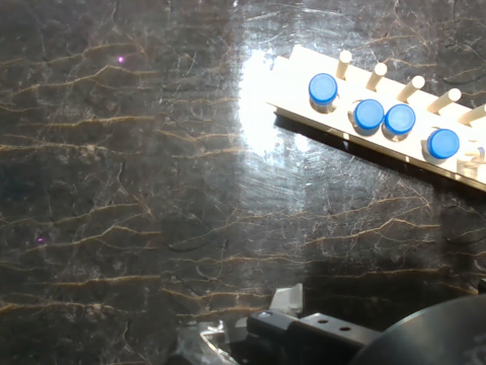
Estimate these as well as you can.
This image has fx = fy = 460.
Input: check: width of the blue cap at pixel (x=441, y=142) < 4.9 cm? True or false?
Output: true
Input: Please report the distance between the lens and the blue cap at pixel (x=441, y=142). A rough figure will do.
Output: around 31 cm
